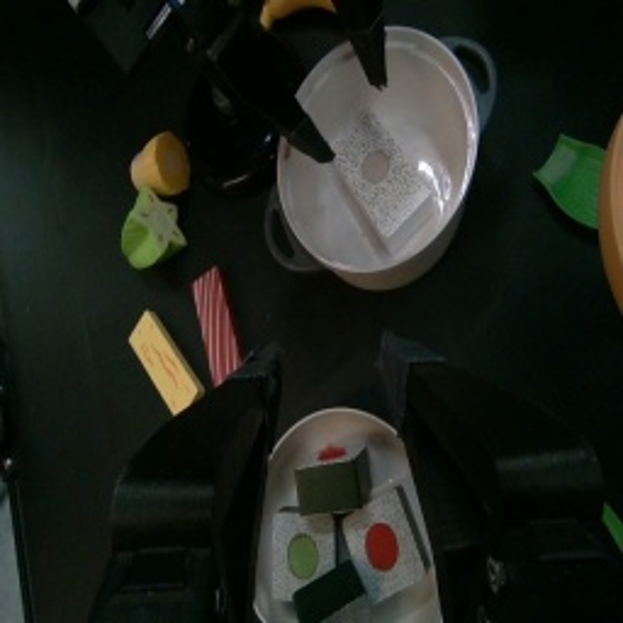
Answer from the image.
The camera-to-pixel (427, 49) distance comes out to 25.3cm.
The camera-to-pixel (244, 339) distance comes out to 31.5cm.
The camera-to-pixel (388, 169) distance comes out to 27.0cm.
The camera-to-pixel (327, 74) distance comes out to 28.4cm.
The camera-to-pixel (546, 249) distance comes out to 25.7cm.
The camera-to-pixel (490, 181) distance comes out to 27.5cm.
